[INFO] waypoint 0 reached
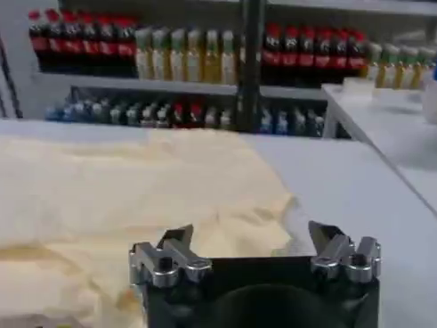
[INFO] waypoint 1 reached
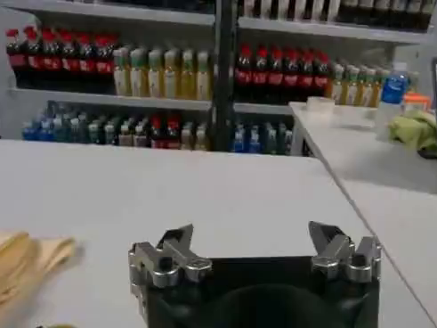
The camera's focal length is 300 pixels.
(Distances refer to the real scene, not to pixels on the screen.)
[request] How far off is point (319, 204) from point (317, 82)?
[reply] Looks like 100.5 cm.
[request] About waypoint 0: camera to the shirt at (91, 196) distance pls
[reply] Approximately 37.5 cm.
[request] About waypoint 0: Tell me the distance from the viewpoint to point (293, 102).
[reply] Depth: 146.2 cm.
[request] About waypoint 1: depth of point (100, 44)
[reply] Point (100, 44) sits about 133.4 cm away.
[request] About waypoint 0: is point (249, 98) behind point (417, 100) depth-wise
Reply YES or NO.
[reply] YES
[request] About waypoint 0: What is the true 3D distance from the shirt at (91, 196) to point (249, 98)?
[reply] I get 92.5 cm.
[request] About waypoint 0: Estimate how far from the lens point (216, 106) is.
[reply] It's 148.8 cm away.
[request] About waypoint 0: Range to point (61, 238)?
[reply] 30.6 cm from the camera.
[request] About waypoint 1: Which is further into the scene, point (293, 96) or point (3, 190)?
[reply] Point (293, 96) is more distant.
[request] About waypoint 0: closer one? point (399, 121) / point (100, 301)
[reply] Point (100, 301) is closer to the camera.
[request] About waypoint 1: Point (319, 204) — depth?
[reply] It's about 47.8 cm away.
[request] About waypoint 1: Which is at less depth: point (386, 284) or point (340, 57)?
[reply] Point (386, 284) is nearer.
